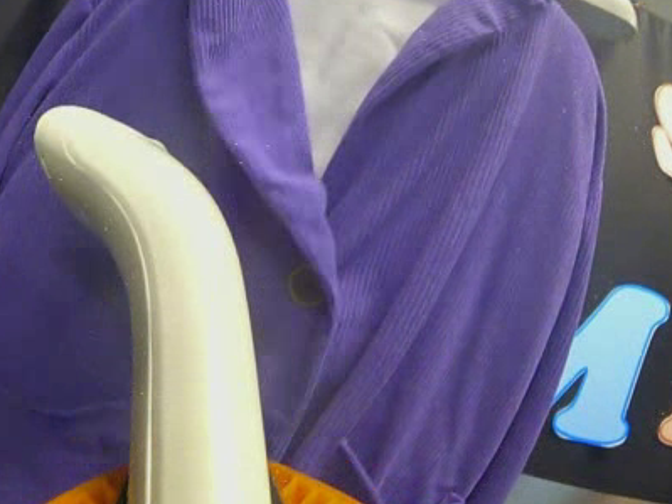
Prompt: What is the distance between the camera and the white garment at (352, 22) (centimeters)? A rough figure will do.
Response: 32 centimeters from the camera.

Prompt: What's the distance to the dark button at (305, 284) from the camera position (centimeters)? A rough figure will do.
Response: About 26 centimeters from the camera.

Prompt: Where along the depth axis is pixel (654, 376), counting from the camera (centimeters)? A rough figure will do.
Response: Depth: 85 centimeters.

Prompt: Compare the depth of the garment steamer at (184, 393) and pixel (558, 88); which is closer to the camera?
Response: The garment steamer at (184, 393) is in front.

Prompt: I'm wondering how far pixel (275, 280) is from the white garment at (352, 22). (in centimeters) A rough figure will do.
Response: Straight line: 19 centimeters.

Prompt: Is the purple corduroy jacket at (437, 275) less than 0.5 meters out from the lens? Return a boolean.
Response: True

